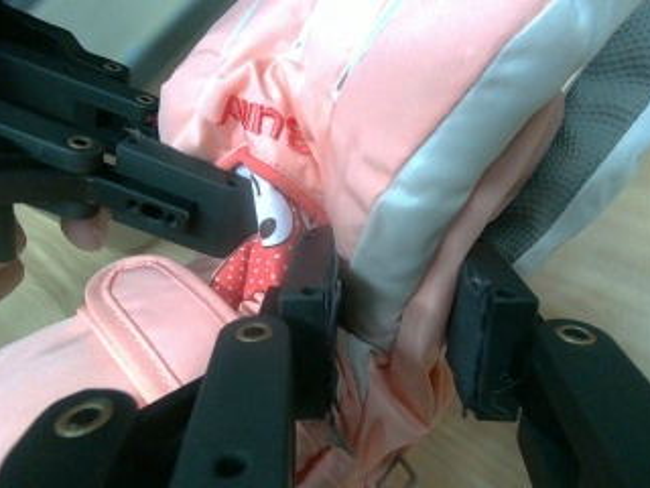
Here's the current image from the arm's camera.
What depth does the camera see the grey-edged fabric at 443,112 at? About 6.6 cm.
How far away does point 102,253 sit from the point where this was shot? About 29.6 cm.
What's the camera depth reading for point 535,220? About 9.3 cm.
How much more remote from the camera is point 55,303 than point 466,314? About 21.1 cm.
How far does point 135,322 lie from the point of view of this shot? About 8.6 cm.
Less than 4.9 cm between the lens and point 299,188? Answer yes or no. No.
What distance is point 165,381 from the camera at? About 7.8 cm.
